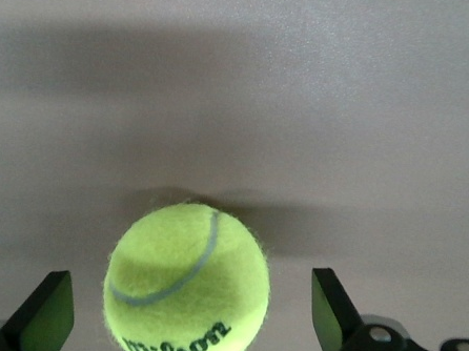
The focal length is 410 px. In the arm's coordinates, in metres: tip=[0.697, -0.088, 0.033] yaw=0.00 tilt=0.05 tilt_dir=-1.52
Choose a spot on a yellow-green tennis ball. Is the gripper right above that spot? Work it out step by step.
Yellow-green tennis ball: at (187, 284)
Spot straight below the gripper: (192, 276)
Error right in the image ≈ -0.001 m
Error up in the image ≈ 0.008 m
Image right, in the arm's axes = (cos(yaw), sin(yaw)) = (cos(0.00), sin(0.00)) = (1.000, 0.000)
Image up, in the arm's axes = (-sin(yaw), cos(yaw)) = (0.000, 1.000)
Move = error right × image right + error up × image up = -0.001 × (1.000, 0.000) + 0.008 × (0.000, 1.000) = (-0.001, 0.008) m
New position = tip + move = (0.697, -0.088) + (-0.001, 0.008) = (0.696, -0.080) m
Distance to move = √((-0.001)² + 0.008²) = 0.008 m
Lined up (within 0.02 m)? 0.008 < 0.02, so yes
